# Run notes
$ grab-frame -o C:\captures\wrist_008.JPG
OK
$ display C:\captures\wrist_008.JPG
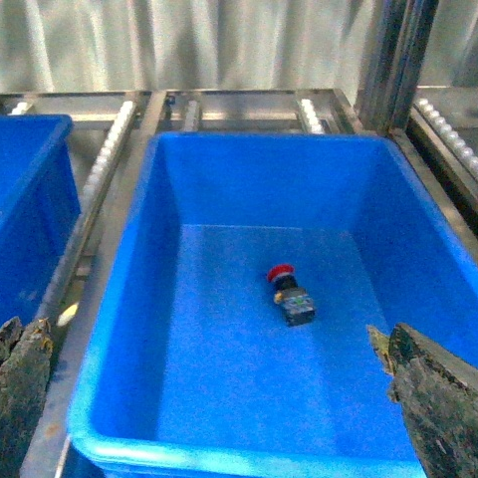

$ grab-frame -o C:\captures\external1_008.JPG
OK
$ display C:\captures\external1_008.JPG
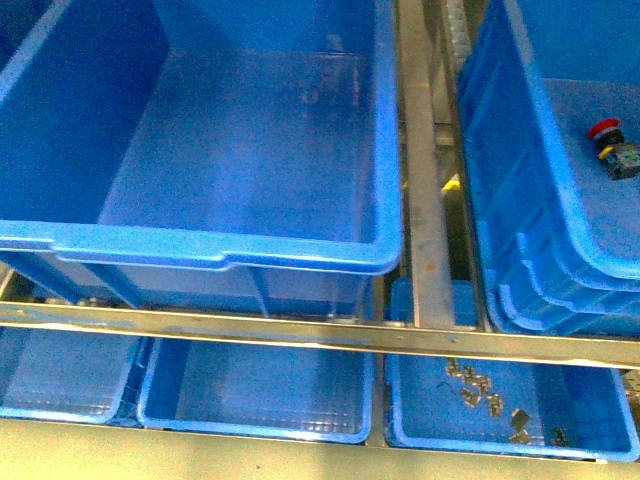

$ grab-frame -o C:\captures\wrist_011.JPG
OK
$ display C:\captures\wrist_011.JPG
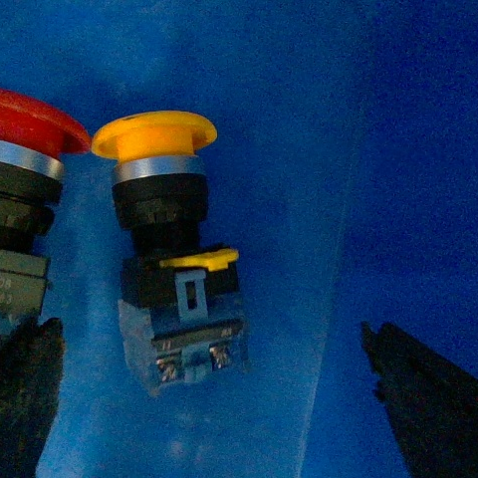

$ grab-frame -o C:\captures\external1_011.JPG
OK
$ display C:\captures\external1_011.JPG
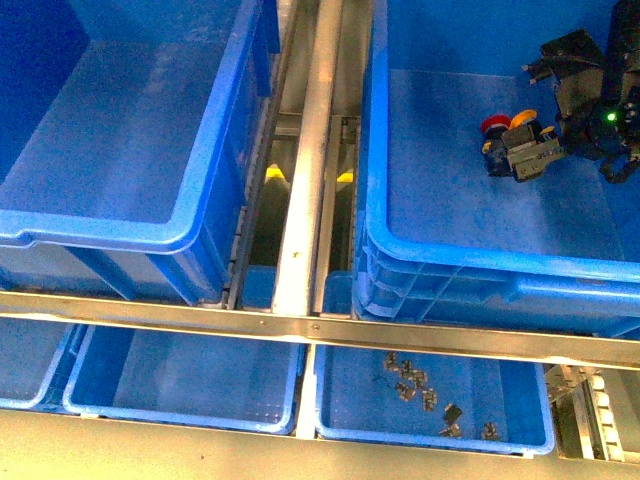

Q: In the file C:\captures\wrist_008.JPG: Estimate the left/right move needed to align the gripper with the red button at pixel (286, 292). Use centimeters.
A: 12.1cm to the right
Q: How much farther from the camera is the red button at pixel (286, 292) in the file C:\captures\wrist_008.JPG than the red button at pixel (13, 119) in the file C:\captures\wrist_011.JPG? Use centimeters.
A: 40.5cm
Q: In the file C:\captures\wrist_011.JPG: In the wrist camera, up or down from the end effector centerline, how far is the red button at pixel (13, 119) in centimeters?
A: 4.4cm up
